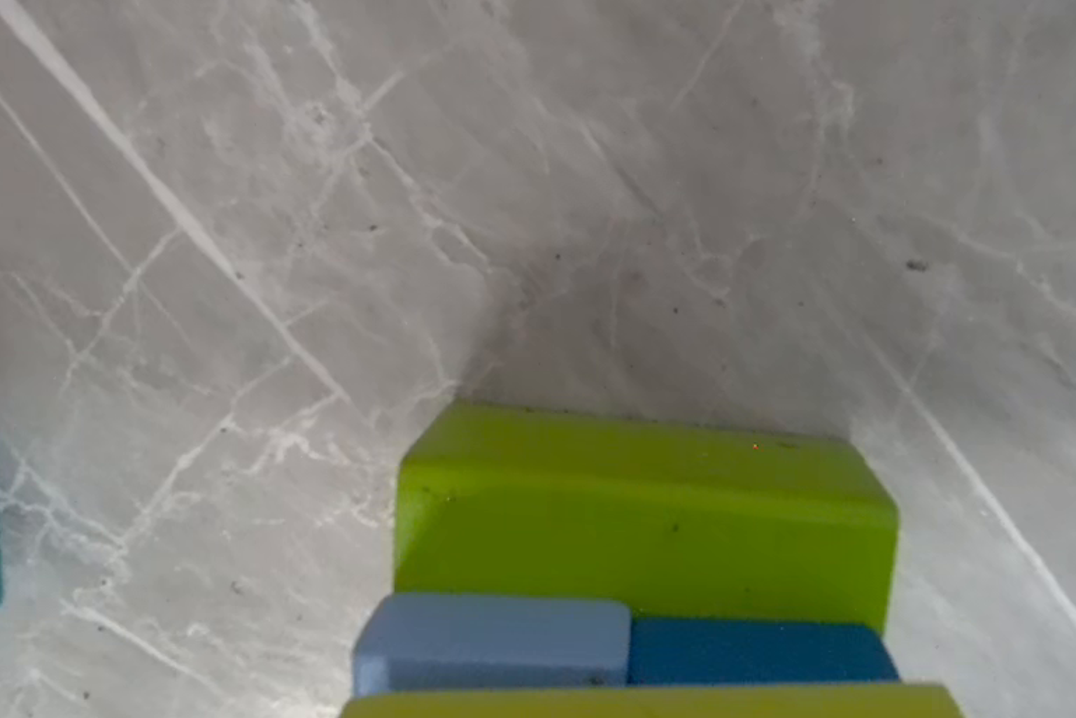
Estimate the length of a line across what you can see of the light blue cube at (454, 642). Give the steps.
Physical size ≈ 3.0 cm
Opposite edges: (355, 647), (630, 634)
Size in pixels = √((630 − 355)² + (647 − 634)²) = 275 px
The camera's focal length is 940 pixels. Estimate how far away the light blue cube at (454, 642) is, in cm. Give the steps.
Depth = focal length × physical size ÷ size in pixels = 940 × 3.0 ÷ 275 = 10.3 cm
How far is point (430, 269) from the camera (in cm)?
13.7
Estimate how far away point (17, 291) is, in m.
0.138
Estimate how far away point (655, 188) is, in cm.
13.5
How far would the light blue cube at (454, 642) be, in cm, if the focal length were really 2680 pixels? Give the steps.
Depth = focal length × physical size ÷ size in pixels = 2680 × 3.0 ÷ 275 = 29.2 cm
